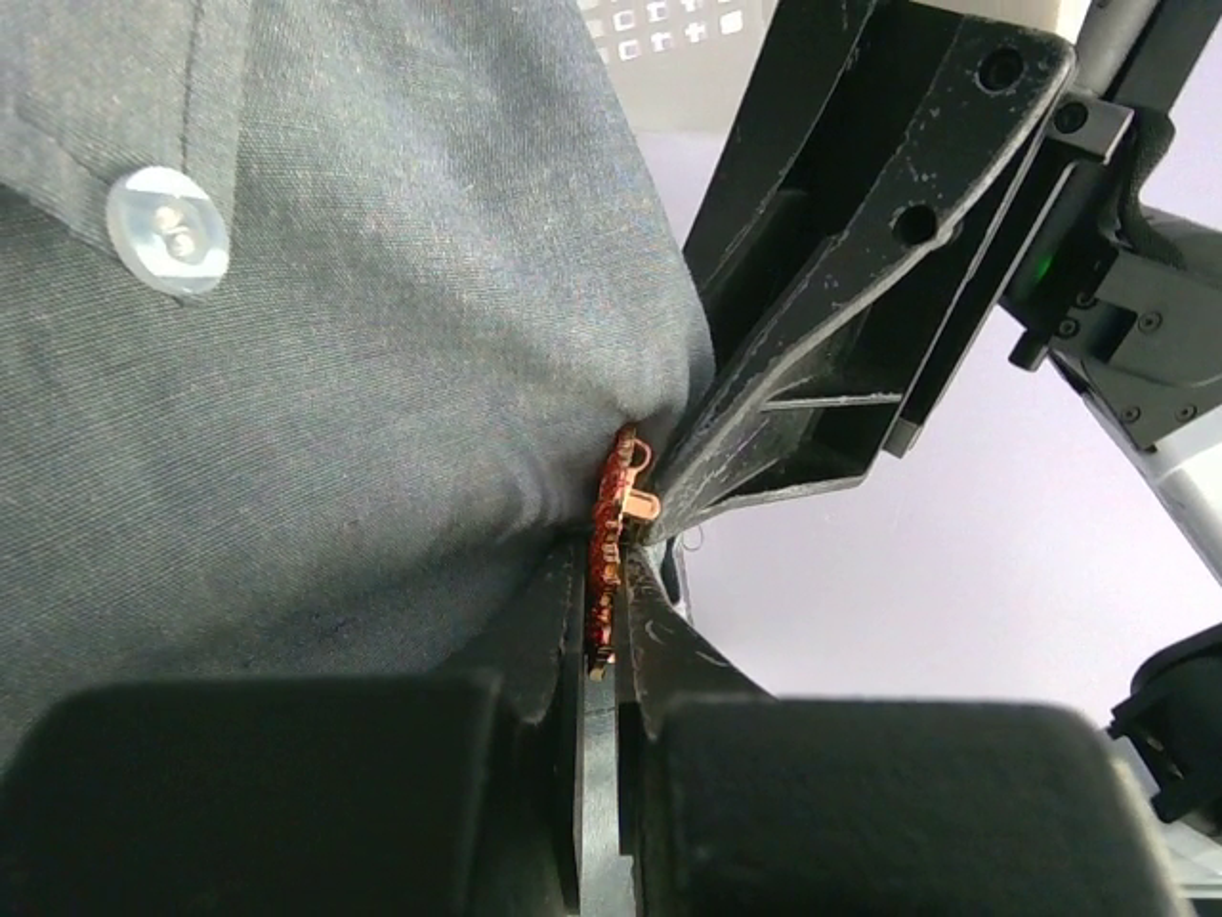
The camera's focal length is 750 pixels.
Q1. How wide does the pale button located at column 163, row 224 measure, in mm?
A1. Approx. 11 mm.

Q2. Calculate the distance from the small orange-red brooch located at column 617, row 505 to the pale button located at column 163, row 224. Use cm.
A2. Approx. 7.7 cm.

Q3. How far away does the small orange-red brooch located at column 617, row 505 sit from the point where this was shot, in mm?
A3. Approx. 128 mm.

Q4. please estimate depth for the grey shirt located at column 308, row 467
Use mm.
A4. Approx. 99 mm.

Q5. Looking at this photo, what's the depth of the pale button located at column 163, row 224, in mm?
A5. Approx. 75 mm.

